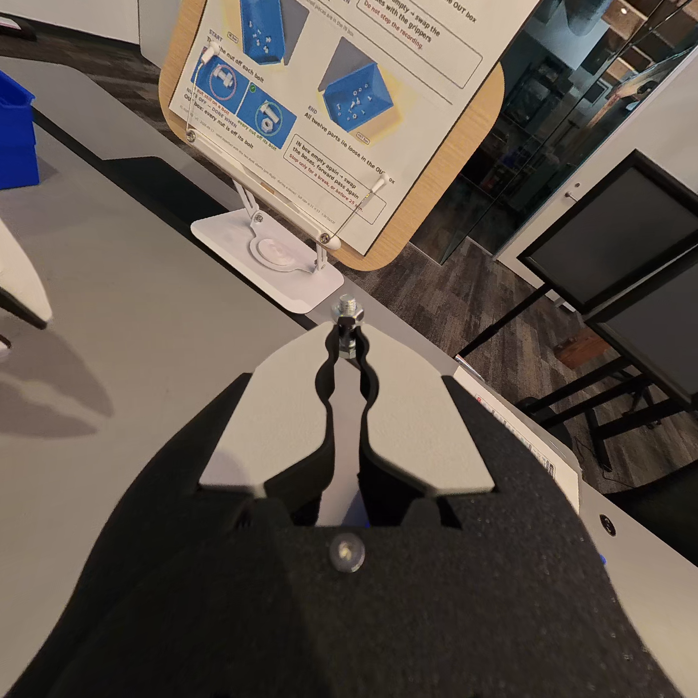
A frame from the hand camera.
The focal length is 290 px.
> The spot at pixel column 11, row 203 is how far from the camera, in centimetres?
The camera is 33.6 cm from the spot at pixel column 11, row 203.
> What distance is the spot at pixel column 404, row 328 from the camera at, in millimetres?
Roughly 551 mm.
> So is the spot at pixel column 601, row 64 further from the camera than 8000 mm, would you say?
No
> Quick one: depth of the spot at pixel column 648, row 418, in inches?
71.0 in.
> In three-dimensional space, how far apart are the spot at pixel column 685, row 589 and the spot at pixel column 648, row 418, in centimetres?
Approximately 178.5 cm.
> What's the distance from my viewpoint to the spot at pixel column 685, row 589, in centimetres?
52.3 cm from the camera.
